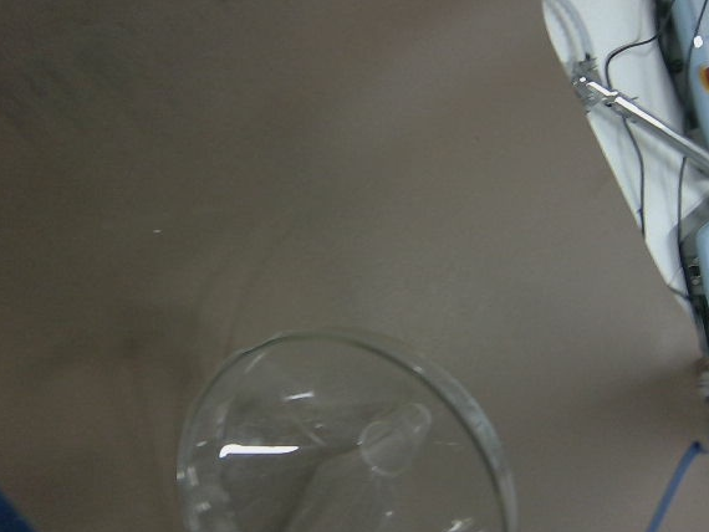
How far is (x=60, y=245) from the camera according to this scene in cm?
19.7

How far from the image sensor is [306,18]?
0.884 ft

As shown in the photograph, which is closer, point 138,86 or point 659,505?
point 138,86

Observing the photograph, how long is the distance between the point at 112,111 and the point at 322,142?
0.302 ft

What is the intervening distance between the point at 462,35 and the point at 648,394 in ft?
0.874

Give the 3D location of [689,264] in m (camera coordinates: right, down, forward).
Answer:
(0.377, -0.002, 0.650)

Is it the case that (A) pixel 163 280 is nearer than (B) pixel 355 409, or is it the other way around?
(A) pixel 163 280

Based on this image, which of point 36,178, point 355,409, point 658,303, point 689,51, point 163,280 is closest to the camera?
point 36,178

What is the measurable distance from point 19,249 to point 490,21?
0.941ft

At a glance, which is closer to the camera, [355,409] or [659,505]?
[355,409]

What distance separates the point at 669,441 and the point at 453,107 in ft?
0.907

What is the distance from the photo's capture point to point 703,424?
0.425 meters

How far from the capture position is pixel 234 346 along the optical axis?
0.229 meters

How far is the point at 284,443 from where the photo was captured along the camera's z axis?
0.227 m

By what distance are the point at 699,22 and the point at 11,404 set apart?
813 mm

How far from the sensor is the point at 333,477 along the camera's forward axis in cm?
23.2

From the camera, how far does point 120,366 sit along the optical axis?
203 millimetres

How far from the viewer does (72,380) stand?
0.637ft

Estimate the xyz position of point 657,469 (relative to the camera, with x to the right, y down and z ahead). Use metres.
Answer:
(0.202, 0.136, 0.387)

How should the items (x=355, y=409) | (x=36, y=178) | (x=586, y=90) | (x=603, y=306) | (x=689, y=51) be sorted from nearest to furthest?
(x=36, y=178) < (x=355, y=409) < (x=603, y=306) < (x=586, y=90) < (x=689, y=51)

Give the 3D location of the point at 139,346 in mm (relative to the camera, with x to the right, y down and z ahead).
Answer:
(-77, 29, 208)

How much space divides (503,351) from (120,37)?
23.8 cm

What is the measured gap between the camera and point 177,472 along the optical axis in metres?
0.211
